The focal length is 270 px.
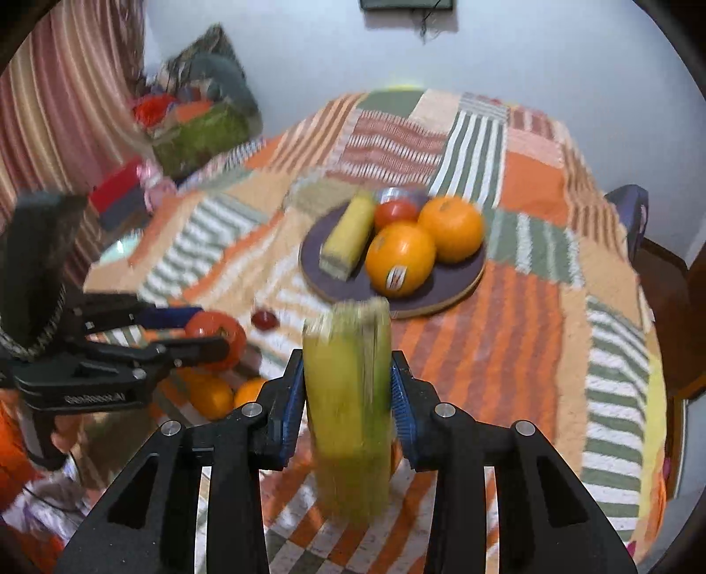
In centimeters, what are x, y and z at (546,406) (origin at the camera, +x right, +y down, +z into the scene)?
(14.5, 8.2, 14.3)

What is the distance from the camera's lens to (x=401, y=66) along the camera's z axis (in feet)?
2.958

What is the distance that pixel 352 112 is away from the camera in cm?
45.8

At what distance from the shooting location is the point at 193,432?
67 mm

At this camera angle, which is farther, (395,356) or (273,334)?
(273,334)

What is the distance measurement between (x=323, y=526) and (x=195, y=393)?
0.427ft

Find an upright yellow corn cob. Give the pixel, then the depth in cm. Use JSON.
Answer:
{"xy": [349, 406], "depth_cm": 8.9}

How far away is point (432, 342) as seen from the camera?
0.655 feet

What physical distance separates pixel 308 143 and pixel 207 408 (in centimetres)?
48.4

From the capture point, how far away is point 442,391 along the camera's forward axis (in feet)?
0.559

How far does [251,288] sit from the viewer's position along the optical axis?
278mm

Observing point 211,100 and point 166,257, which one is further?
point 211,100

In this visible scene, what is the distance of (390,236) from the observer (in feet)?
0.719

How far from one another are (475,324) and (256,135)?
1.756m

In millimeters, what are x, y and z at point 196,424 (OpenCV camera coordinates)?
(-112, 99, 166)

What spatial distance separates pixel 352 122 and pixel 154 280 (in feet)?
1.453

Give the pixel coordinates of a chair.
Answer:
[634, 209]

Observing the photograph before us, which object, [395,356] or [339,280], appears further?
[339,280]

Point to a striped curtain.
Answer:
(66, 88)

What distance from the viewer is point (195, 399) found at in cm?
17.2
